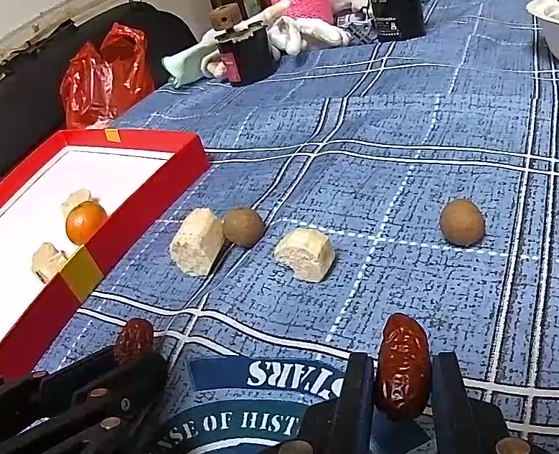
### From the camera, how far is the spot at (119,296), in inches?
10.1 inches.

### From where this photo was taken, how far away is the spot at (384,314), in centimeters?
18.4 centimeters.

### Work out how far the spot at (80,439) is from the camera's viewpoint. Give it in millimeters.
113 millimeters.

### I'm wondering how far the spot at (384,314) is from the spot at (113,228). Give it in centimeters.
19.0 centimeters.

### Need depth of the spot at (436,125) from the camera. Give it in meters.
0.286 meters.

